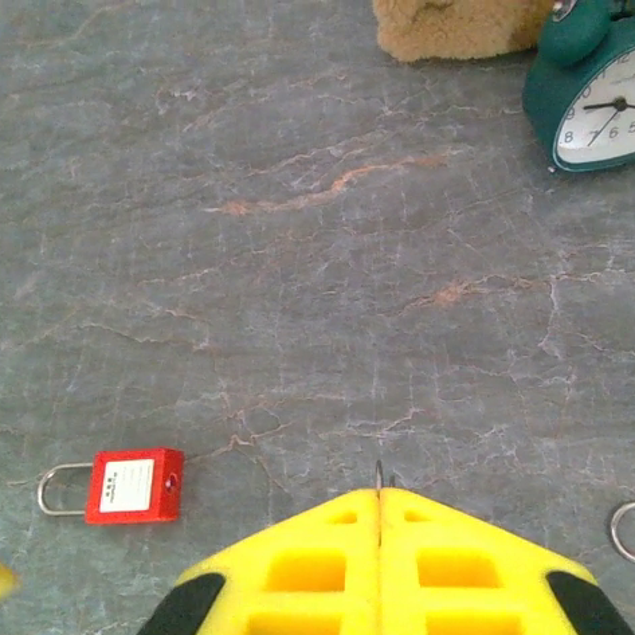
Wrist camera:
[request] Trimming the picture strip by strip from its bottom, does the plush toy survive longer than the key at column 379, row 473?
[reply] yes
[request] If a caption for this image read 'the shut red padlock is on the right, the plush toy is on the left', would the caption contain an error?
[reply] yes
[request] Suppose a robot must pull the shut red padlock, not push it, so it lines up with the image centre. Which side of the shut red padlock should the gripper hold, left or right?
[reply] right
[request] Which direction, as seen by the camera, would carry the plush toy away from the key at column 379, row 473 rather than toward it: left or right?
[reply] right
